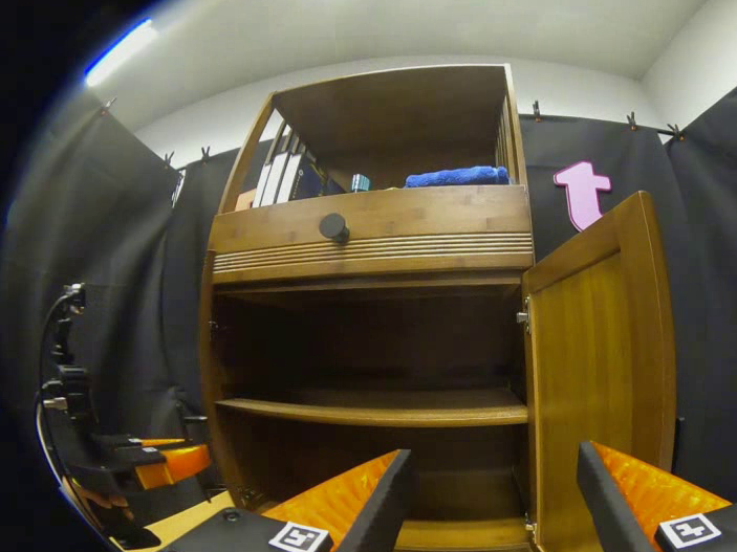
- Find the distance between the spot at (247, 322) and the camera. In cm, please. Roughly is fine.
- 69 centimetres.
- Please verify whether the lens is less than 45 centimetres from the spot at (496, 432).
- Nope.
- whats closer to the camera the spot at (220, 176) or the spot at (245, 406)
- The spot at (245, 406).
